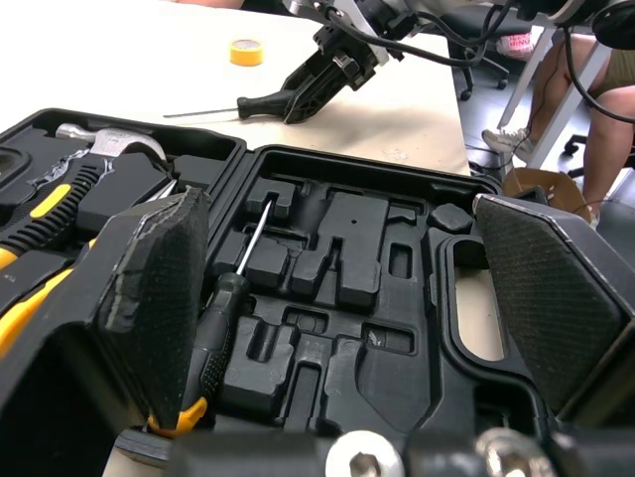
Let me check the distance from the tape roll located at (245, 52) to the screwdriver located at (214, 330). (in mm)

405 mm.

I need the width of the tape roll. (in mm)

41 mm.

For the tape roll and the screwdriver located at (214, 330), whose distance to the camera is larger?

The tape roll.

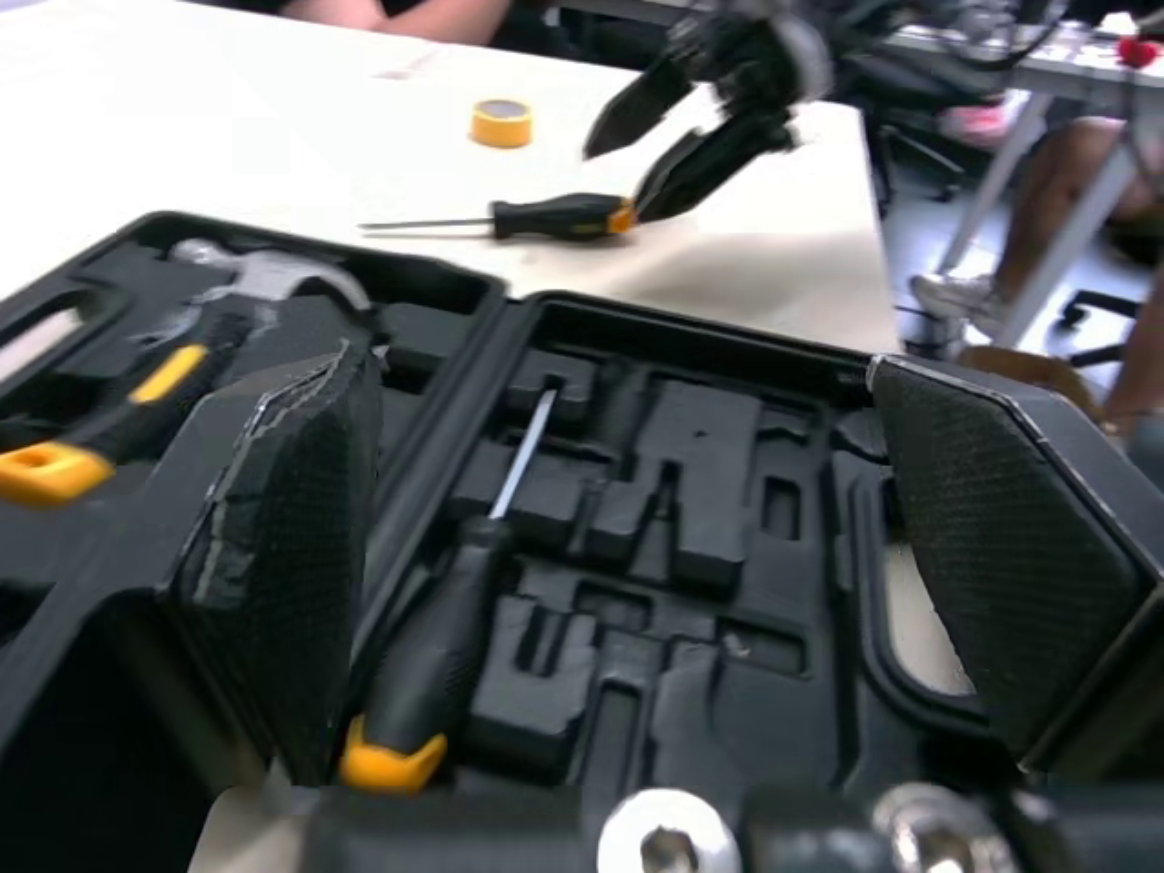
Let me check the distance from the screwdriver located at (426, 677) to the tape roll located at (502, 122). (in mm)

435 mm.

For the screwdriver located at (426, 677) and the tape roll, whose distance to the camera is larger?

The tape roll.

